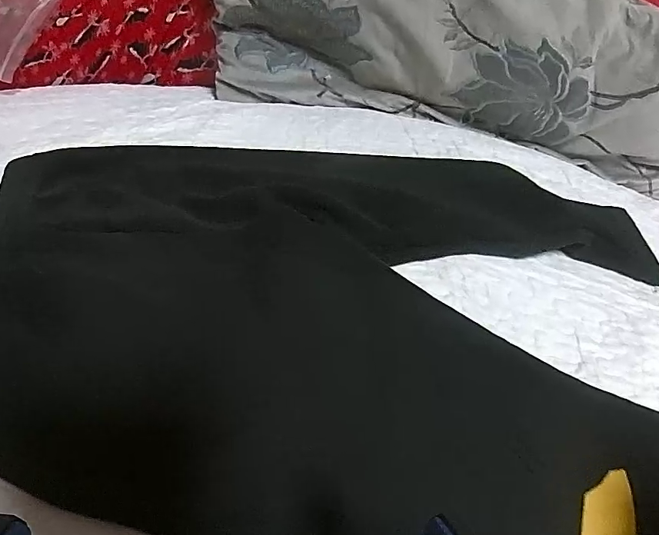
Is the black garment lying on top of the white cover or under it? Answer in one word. On
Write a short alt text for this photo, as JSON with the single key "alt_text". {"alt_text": "A black garment laid out on a white bedspread, with grey floral and red patterned fabric behind it"}
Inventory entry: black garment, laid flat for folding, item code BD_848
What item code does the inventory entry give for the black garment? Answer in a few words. Item code BD_848
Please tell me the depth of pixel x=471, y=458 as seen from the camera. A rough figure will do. About 22 centimetres.
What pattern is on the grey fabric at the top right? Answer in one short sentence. It has large darker grey flowers with thin dark stems.
